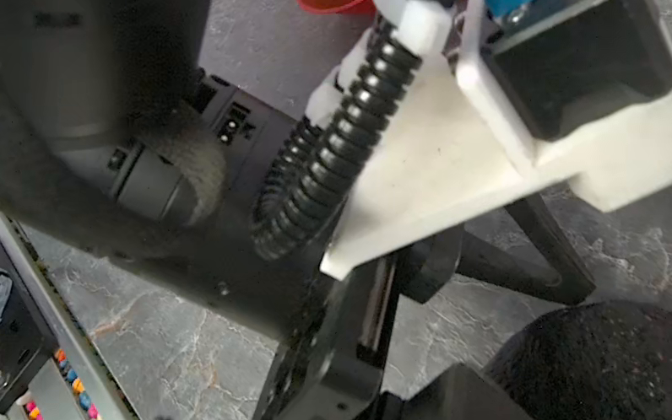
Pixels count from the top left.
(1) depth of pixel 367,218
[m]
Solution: About 0.137 metres.
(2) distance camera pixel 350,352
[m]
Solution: 0.132 metres, roughly.
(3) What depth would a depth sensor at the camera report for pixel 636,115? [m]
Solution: About 0.102 metres.
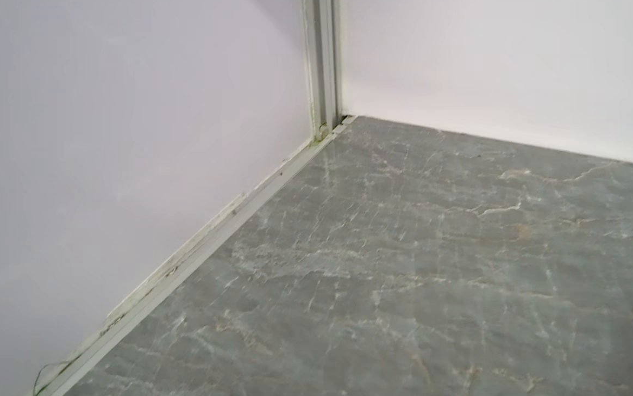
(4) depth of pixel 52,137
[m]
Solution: About 0.255 metres.
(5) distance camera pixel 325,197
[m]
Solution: 0.347 metres, roughly.
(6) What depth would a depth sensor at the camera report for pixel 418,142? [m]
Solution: About 0.423 metres.
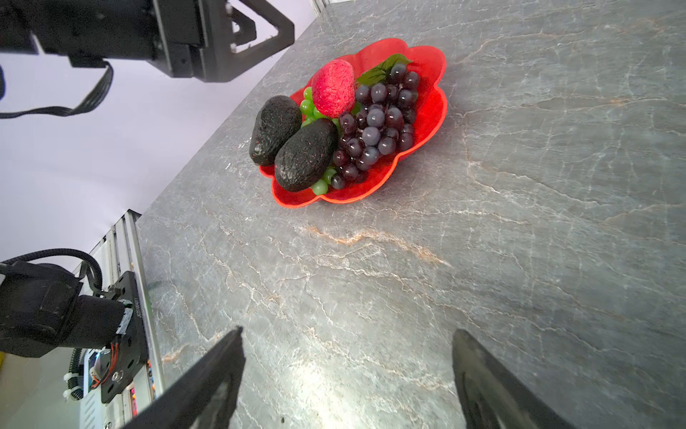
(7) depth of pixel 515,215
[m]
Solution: About 0.206 metres.
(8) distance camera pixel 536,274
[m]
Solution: 0.181 metres, roughly.
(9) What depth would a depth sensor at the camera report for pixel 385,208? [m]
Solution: About 0.266 metres.
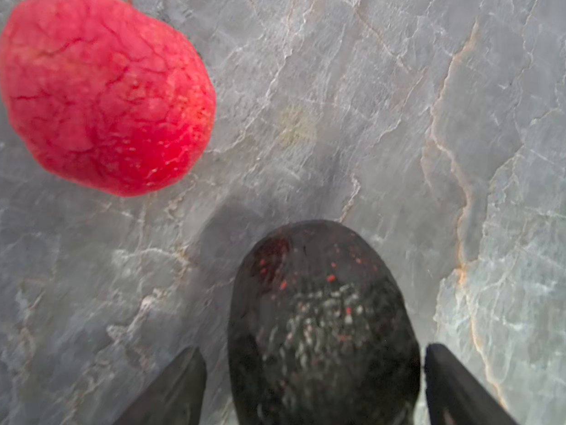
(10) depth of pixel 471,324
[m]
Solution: About 0.146 metres.
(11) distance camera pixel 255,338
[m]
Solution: 0.080 metres, roughly.
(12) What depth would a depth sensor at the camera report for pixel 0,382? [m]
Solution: About 0.114 metres.
